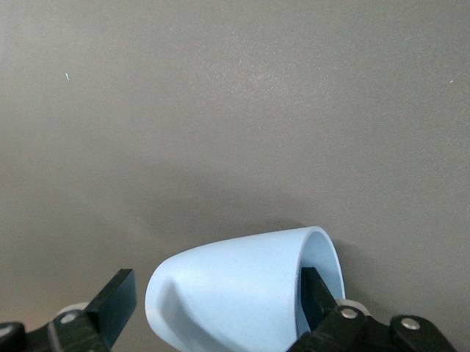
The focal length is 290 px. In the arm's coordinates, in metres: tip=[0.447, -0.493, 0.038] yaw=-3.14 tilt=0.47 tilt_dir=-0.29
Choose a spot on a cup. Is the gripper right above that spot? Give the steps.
Cup: at (235, 293)
Spot straight below the gripper: (219, 286)
Offset right in the image ≈ 0.023 m
Offset up in the image ≈ 0.007 m, ignoring height (the point only appears below the landing spot because of the viewpoint)
Image right, in the arm's axes = (cos(yaw), sin(yaw)) = (cos(-3.14), sin(-3.14)) = (-1.000, -0.002)
Image up, in the arm's axes = (-sin(yaw), cos(yaw)) = (0.002, -1.000)
Move = offset right · image right + offset up · image up = 0.023 · (-1.000, -0.002) + 0.007 · (0.002, -1.000) = (-0.023, -0.007) m
New position = tip + move = (0.447, -0.493) + (-0.023, -0.007) = (0.424, -0.500) m
Length of the move = √((-0.023)² + (-0.007)²) = 0.024 m
Lined up (within 0.02 m)? 0.024 ≥ 0.02, so no
